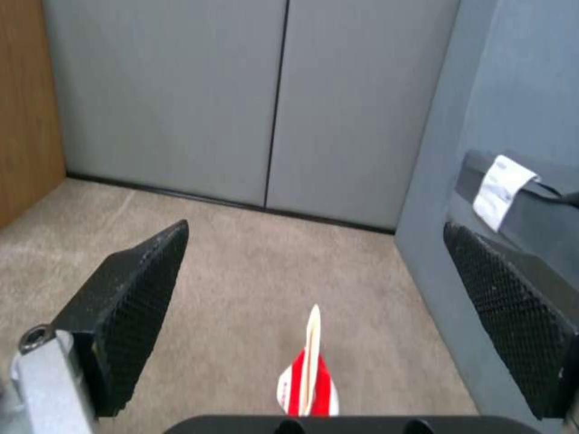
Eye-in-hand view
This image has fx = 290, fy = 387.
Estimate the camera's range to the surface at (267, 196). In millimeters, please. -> Approx. 869 millimeters
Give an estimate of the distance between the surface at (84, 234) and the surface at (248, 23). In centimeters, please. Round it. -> Approx. 52 centimeters
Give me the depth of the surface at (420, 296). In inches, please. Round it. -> Approx. 28 inches
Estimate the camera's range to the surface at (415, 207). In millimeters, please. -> Approx. 754 millimeters
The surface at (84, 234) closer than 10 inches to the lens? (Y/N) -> N
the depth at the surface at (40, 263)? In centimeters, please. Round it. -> Approx. 56 centimeters
